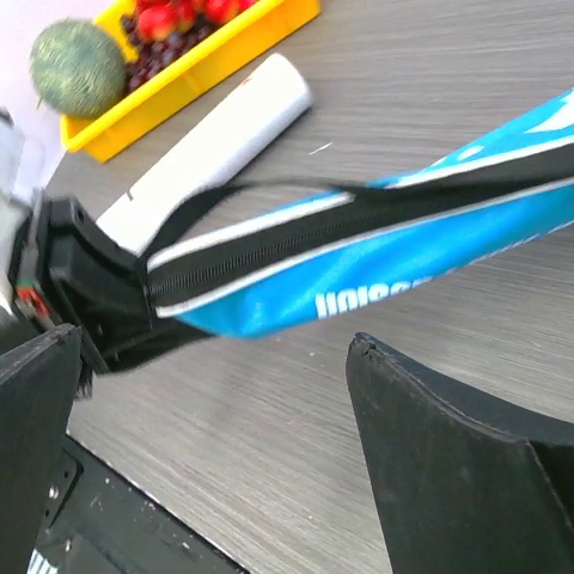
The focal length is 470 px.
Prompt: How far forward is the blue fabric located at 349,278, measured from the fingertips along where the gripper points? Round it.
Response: approximately 7 cm

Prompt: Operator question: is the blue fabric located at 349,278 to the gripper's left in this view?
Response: no

